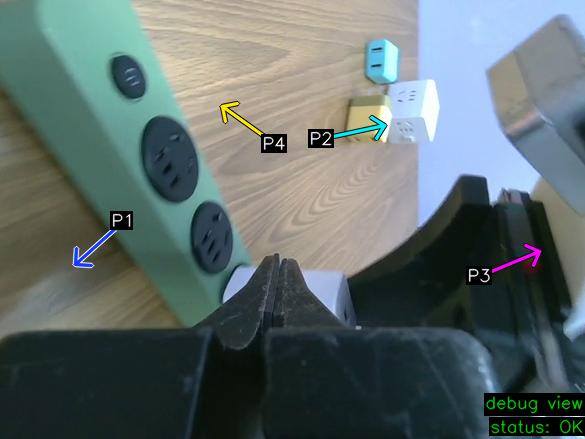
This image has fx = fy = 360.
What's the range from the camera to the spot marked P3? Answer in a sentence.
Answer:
The depth is 11.8 centimeters.
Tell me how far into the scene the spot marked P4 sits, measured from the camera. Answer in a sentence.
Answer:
It's 22.4 centimeters away.
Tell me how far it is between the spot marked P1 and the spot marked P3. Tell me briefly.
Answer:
About 18.3 centimeters, straight-line.
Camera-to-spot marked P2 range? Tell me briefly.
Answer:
37.4 centimeters, roughly.
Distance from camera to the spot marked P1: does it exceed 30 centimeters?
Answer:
No
